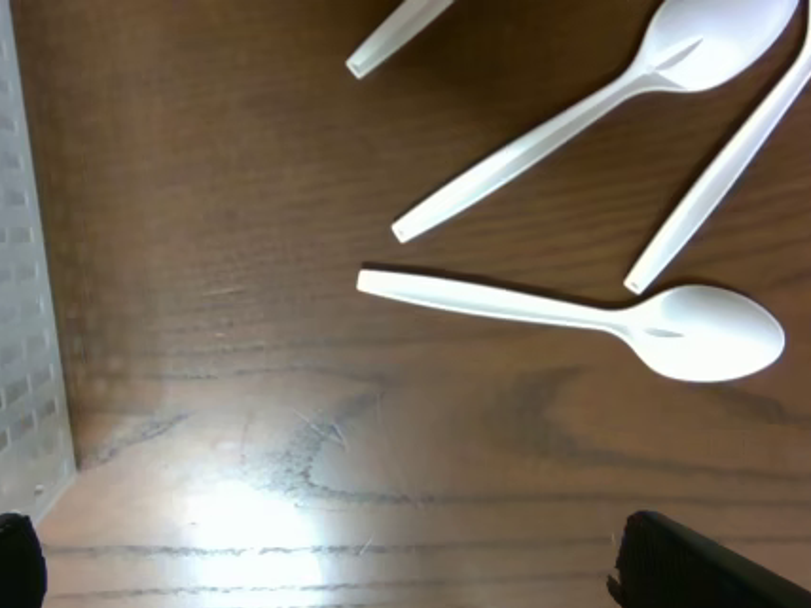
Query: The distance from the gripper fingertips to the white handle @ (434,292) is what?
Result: 16.1 centimeters
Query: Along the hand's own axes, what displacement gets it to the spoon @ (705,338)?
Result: Right by 14.9 centimeters, then down by 2.7 centimeters, then forward by 14.4 centimeters
